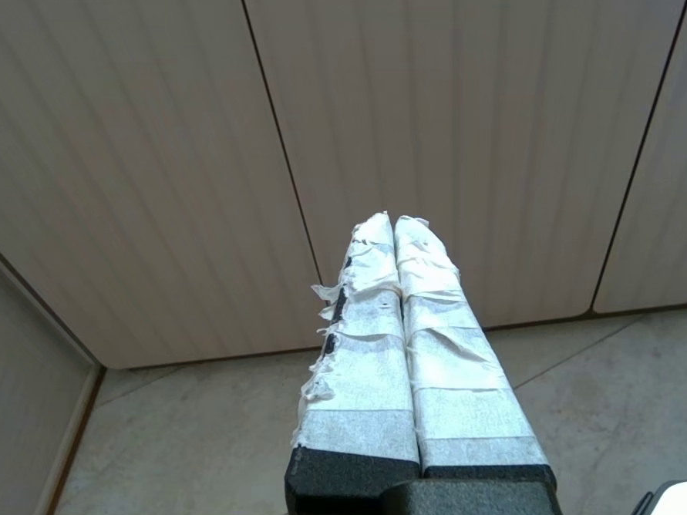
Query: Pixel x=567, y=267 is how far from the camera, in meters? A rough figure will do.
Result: Estimated at 0.73 m.
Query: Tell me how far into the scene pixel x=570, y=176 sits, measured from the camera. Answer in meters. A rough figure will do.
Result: 0.62 m, roughly.
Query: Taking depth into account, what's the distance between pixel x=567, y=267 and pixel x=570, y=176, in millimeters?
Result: 171 mm
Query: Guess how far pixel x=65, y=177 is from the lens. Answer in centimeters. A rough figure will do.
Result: Close to 57 cm.
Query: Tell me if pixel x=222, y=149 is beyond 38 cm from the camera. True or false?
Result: True
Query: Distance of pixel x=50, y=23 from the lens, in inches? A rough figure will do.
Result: 18 in or so.
